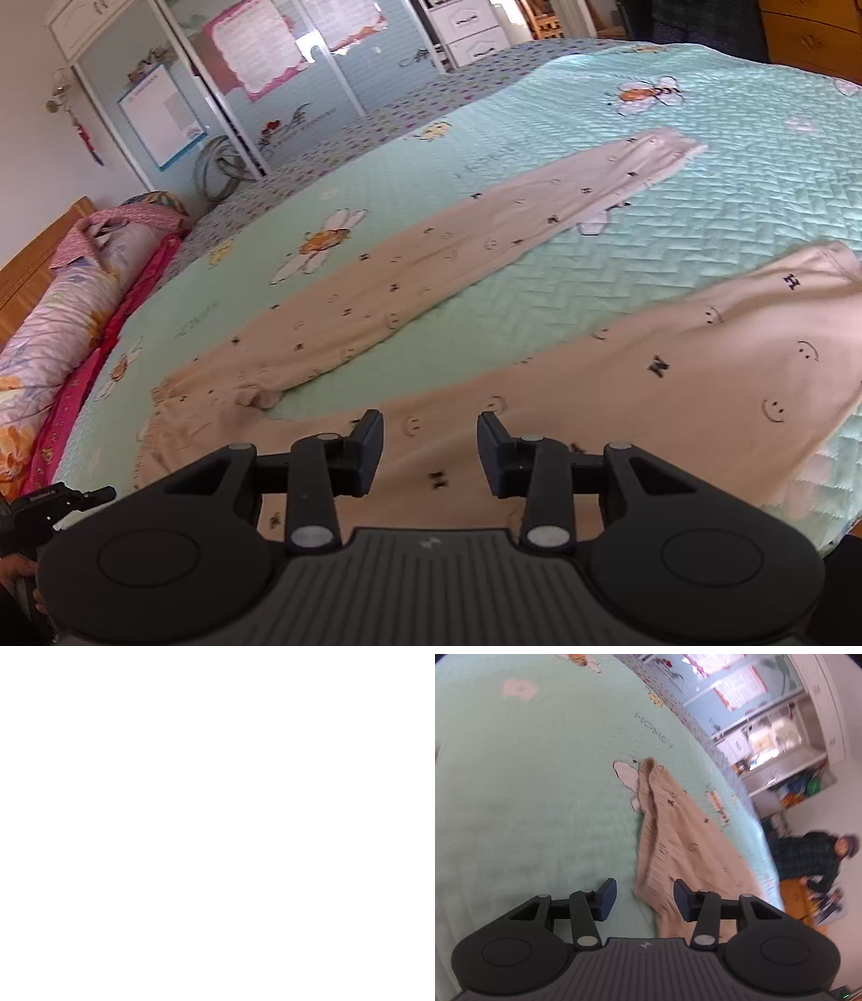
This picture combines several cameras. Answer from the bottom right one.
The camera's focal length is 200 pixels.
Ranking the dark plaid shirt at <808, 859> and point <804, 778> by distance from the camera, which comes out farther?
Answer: Point <804, 778>.
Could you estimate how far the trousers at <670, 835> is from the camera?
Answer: Roughly 20.7 cm.
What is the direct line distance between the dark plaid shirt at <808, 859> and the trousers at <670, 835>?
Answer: Roughly 162.3 cm.
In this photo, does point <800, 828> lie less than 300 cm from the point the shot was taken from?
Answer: Yes.
